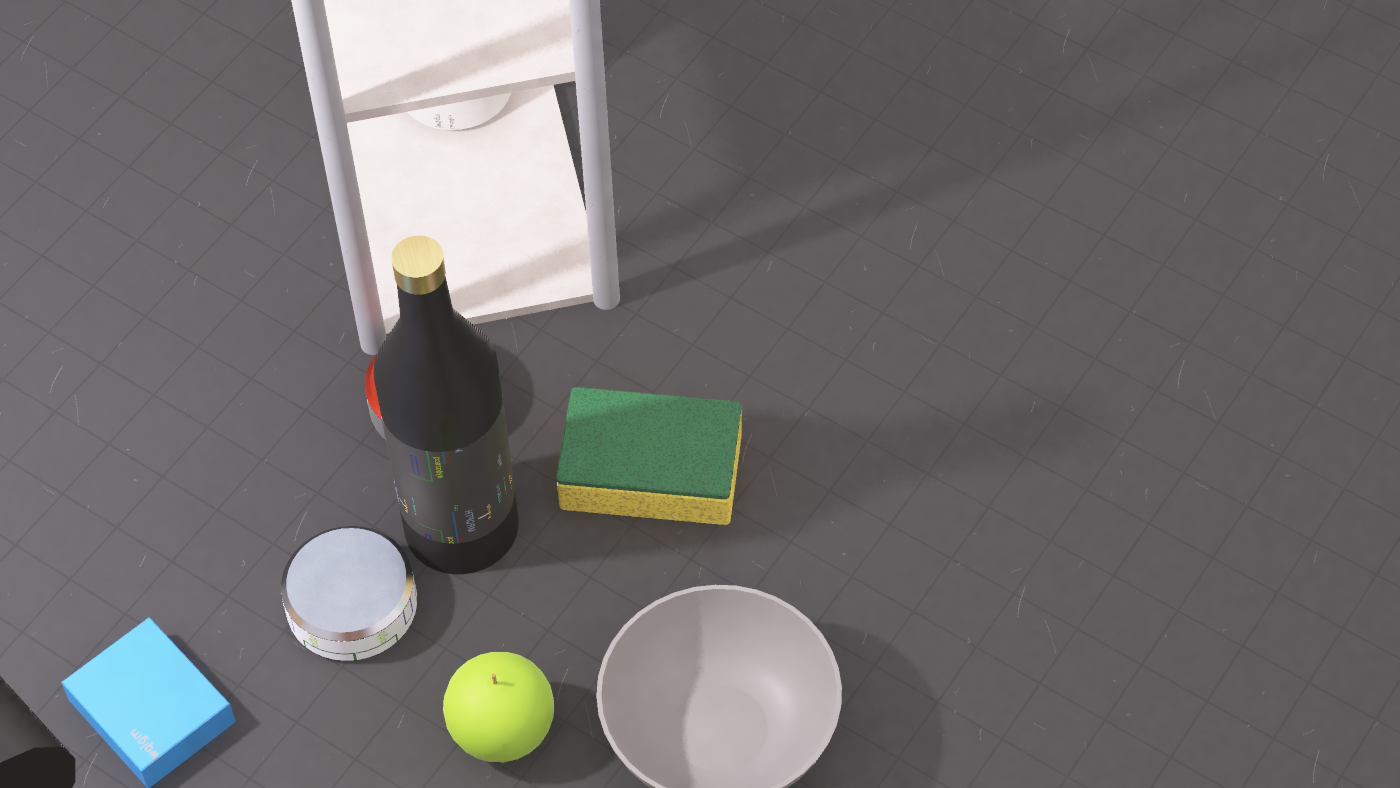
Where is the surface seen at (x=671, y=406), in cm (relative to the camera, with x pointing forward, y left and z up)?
(193.9, 1.9, -0.8)

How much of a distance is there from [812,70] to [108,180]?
51.6 cm

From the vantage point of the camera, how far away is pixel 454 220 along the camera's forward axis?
6.774 ft

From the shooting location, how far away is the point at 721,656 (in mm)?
1867

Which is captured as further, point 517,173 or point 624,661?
point 517,173

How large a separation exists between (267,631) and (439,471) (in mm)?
181

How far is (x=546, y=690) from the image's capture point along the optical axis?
181.5cm

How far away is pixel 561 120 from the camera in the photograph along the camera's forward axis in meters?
2.113

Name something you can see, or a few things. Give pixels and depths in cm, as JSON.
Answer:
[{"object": "box", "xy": [148, 702], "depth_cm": 183.8}, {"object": "can", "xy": [349, 593], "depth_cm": 186.9}]

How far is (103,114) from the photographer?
84.03 inches

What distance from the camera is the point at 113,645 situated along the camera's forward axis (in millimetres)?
1861

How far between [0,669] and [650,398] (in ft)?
1.497

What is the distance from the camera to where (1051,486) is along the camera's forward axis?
1.946 m

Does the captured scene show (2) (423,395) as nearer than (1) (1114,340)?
Yes

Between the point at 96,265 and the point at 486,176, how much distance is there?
0.281m

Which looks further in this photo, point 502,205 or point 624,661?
point 502,205

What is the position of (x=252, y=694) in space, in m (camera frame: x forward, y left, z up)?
(1.870, 0.286, -0.192)

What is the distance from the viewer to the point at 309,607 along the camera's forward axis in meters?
1.864
